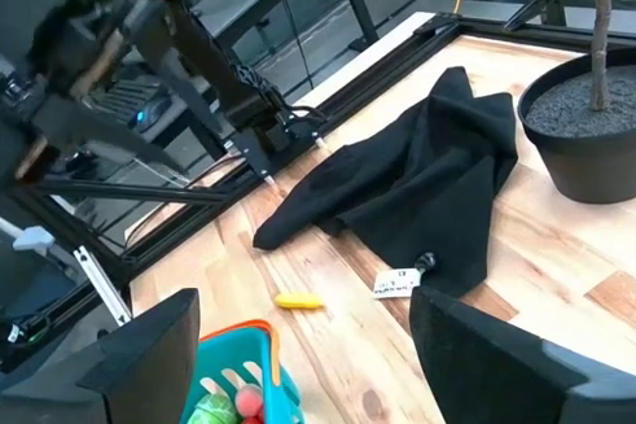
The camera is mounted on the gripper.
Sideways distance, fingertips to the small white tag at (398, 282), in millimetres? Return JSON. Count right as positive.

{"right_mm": 128}

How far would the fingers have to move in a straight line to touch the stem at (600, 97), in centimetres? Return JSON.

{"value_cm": 38.9}

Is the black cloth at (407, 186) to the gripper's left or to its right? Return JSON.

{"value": "right"}

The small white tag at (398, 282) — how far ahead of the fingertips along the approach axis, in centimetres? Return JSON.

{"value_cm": 30.9}

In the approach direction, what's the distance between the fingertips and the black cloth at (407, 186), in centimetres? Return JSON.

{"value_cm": 38.6}

